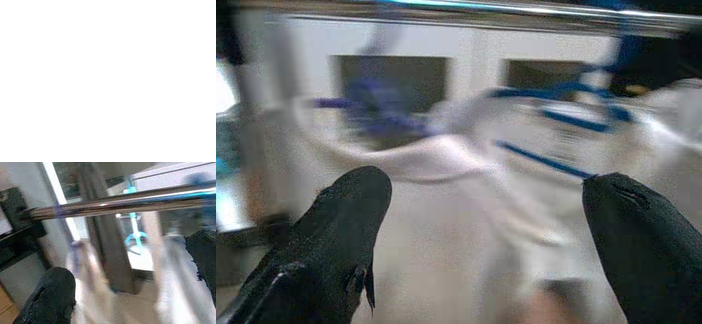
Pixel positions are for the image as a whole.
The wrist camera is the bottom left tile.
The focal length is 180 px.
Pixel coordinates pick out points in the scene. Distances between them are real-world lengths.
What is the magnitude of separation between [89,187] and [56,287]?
105.2 centimetres

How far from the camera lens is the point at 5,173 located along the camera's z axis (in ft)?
2.944

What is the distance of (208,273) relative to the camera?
7.8cm

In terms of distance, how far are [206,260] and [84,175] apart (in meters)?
1.086

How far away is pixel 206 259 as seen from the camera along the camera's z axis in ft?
0.264

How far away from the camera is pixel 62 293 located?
8.3 cm

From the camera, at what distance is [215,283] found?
0.074 meters

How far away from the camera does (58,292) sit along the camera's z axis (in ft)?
0.268

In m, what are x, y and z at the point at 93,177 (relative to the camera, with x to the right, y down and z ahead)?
(-0.078, -0.366, 1.032)

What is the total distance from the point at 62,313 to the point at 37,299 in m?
0.012

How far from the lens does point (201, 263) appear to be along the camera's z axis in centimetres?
8.4

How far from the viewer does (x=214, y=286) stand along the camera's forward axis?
0.244 feet

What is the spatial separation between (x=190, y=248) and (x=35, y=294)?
0.255 feet

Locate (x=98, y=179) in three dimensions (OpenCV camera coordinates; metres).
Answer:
(-0.052, -0.348, 1.017)
